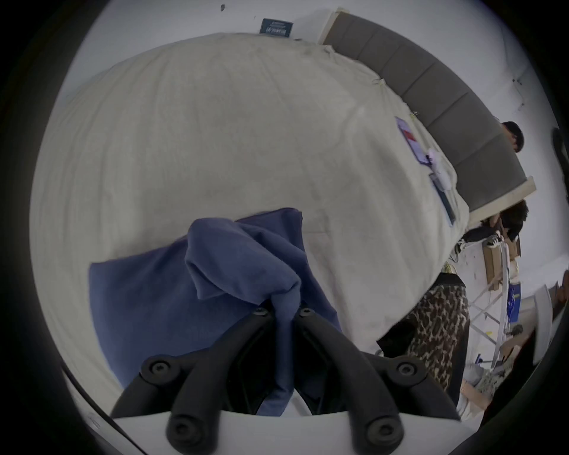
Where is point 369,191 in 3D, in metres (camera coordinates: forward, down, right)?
(0.228, -0.055, 0.126)

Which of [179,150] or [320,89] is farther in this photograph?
[320,89]

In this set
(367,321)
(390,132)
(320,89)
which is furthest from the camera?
(390,132)

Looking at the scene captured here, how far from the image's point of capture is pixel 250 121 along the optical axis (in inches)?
7.99

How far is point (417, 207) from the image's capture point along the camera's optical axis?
0.864 ft

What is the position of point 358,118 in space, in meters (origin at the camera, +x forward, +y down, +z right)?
(0.282, -0.229, 0.153)

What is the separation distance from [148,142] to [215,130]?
9.2 cm

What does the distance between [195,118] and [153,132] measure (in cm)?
6.3

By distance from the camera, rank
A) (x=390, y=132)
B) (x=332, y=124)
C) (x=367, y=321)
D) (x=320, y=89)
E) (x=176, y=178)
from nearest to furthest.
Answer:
(x=176, y=178) < (x=367, y=321) < (x=332, y=124) < (x=320, y=89) < (x=390, y=132)

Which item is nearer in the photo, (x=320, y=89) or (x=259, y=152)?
(x=259, y=152)

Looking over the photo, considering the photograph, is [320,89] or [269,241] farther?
[320,89]

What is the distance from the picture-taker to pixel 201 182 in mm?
160

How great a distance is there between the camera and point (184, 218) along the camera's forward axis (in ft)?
0.477

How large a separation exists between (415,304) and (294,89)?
453mm

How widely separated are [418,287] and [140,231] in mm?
399

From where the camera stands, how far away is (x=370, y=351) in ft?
0.542

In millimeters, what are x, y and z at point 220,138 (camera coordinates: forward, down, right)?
(182, -113, -82)

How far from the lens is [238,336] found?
6.6cm

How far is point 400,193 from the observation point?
9.99 inches

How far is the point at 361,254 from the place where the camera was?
195 mm

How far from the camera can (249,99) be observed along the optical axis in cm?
21.8

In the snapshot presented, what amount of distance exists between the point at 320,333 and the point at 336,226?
0.472 ft

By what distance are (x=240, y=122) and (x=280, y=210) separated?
14.2cm
